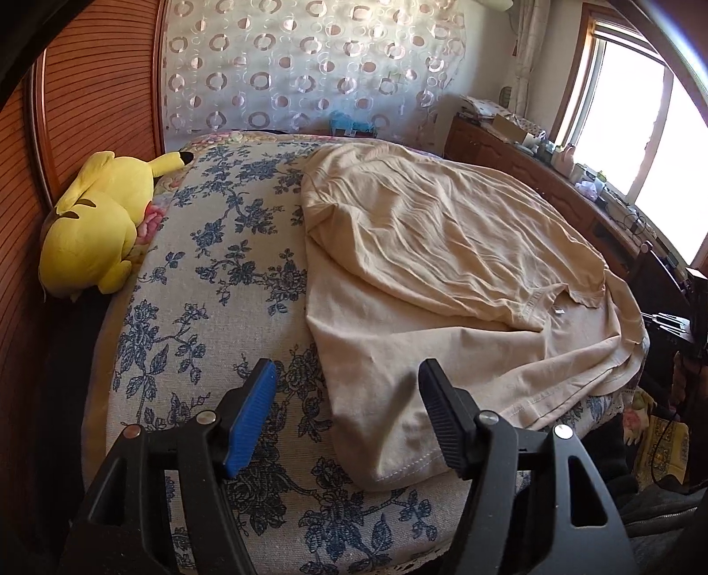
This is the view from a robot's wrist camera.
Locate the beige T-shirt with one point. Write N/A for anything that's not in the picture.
(434, 274)
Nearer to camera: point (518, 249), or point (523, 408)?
point (523, 408)
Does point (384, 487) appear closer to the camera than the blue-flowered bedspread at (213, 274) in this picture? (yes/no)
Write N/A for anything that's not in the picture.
yes
